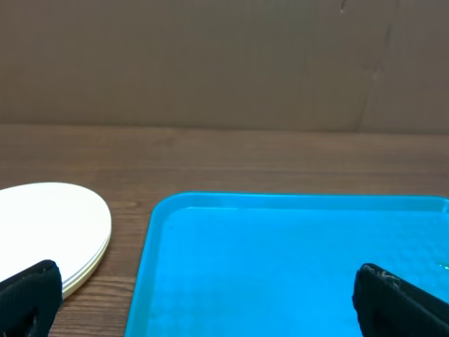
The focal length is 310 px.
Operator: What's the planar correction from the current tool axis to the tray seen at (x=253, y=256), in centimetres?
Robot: Move 4.8 cm right and 15.1 cm down.
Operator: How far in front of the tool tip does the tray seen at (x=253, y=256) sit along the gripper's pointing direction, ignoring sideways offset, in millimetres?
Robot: Close to 175 mm.
